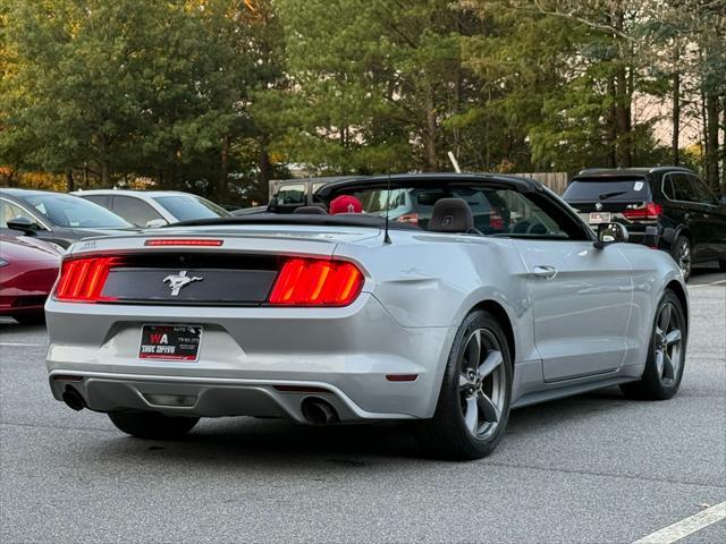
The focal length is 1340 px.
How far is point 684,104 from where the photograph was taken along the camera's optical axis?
3653cm

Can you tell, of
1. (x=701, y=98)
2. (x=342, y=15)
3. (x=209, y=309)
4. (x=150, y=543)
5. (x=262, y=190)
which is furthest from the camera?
(x=262, y=190)

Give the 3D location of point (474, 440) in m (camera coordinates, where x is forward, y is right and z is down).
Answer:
(6.41, 0.54, 0.81)

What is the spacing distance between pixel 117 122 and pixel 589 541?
50.9 metres

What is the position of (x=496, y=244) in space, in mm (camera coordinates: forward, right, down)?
(6777, 677, -141)

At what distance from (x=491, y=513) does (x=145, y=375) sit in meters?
1.73

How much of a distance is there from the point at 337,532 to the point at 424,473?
1193mm

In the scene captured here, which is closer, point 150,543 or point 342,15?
point 150,543

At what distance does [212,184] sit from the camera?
2466 inches

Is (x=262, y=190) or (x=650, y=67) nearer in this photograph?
(x=650, y=67)

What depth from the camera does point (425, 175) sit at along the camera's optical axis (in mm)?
7668

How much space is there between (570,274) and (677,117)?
98.0ft

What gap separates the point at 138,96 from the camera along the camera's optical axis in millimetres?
54156

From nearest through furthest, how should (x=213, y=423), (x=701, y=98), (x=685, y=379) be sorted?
(x=213, y=423) → (x=685, y=379) → (x=701, y=98)

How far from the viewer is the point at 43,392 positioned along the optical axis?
9031 millimetres

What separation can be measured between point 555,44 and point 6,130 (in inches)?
1149

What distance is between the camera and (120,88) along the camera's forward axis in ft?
174

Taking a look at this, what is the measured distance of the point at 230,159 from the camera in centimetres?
6269

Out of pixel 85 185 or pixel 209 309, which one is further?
pixel 85 185

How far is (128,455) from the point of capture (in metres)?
6.73

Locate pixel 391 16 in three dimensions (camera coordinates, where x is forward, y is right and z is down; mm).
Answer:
(46531, 1008, -8915)

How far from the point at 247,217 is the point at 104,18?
49.5m

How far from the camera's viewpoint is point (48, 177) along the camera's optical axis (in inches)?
2464
